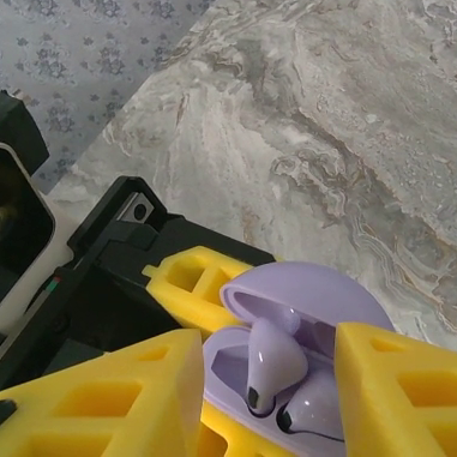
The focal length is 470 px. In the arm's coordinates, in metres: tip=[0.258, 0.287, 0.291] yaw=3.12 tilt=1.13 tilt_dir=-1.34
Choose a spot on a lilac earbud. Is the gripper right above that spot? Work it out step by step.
Lilac earbud: pixel (278, 364)
Where the gripper would land: (298, 361)
Gap right in the picture ≈ -0.004 m
Gap up in the picture ≈ 0.000 m
Picture right, in the arm's axes = (cos(yaw), sin(yaw)) = (cos(3.12), sin(3.12)) = (-1.000, 0.022)
Picture up, in the arm's axes = (-sin(yaw), cos(yaw)) = (-0.022, -1.000)
Move = gap right × picture right + gap up × picture up = -0.004 × (-1.000, 0.022) + 0.000 × (-0.022, -1.000) = (0.004, 0.000) m
New position = tip + move = (0.258, 0.287) + (0.004, 0.000) = (0.262, 0.287) m
Distance to move = √(0.004² + 0.000²) = 0.004 m
Lined up (within 0.02 m)? 0.004 < 0.02, so yes
